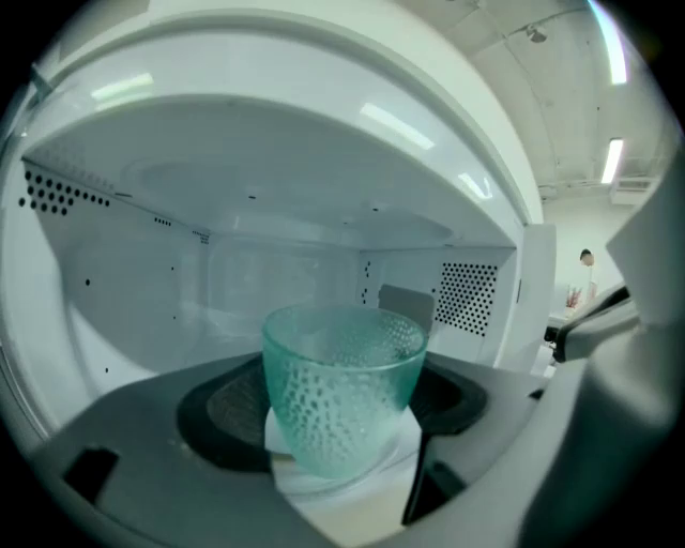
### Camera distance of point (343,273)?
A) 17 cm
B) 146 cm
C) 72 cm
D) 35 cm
D

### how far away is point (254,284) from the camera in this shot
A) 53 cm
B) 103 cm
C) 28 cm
C

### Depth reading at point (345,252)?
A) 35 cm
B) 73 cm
A

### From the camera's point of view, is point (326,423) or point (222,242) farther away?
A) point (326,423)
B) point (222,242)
B

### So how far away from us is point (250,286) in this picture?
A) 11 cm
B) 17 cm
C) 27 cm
C

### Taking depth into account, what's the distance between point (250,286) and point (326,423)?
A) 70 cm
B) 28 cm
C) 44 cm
B

